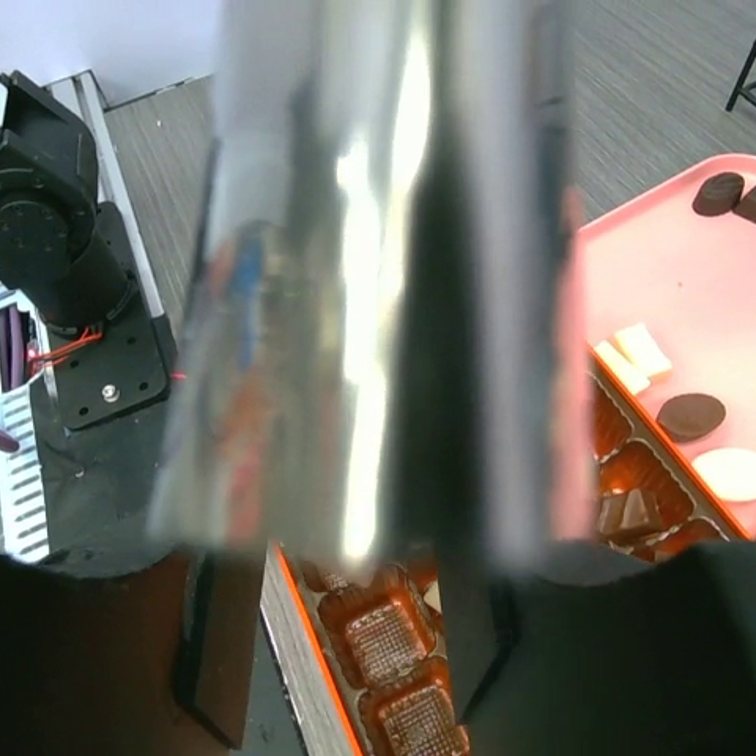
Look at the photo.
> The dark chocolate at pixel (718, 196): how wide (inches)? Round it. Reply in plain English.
From the image, the width of the dark chocolate at pixel (718, 196) is estimated at 1 in.
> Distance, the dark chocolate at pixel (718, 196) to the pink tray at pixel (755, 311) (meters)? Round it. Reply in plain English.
The vector from the dark chocolate at pixel (718, 196) to the pink tray at pixel (755, 311) has a length of 0.09 m.
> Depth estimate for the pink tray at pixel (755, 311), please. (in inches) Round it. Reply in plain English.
The pink tray at pixel (755, 311) has a depth from the camera of 15 in.
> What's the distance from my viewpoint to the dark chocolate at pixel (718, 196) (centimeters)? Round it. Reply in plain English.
The depth of the dark chocolate at pixel (718, 196) is 40 cm.
